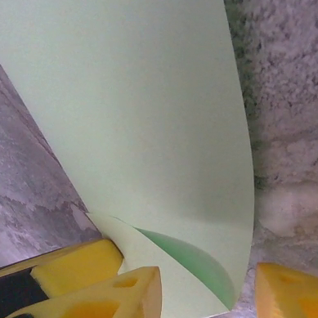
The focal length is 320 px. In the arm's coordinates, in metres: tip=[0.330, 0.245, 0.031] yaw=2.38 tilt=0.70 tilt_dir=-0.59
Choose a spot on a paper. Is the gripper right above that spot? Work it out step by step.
Paper: pixel (139, 85)
Where the gripper would land: (235, 252)
Error right in the picture: about -0.033 m
Error up in the picture: about 0.050 m
Picture right, in the arm's axes = (cos(yaw), sin(yaw)) = (cos(2.38), sin(2.38)) = (-0.724, 0.690)
Picture up, in the arm's axes = (-sin(yaw), cos(yaw)) = (-0.690, -0.724)
Move = error right * picture right + error up * picture up = -0.033 * (-0.724, 0.690) + 0.050 * (-0.690, -0.724) = (-0.011, -0.059) m
Target = tip + move = (0.330, 0.245) + (-0.011, -0.059) = (0.319, 0.186) m
Distance to move = sqrt((-0.011)^2 + (-0.059)^2) = 0.060 m
Lined up (within 0.02 m)? 0.060 >= 0.02, so no
